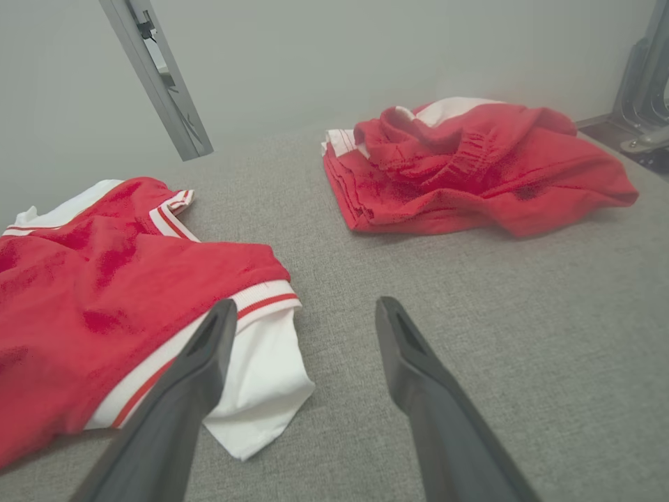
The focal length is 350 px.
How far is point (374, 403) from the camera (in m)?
0.154
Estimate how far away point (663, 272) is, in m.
0.165
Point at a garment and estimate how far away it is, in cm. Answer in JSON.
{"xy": [467, 162], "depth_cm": 20.1}
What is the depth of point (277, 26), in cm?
59.9
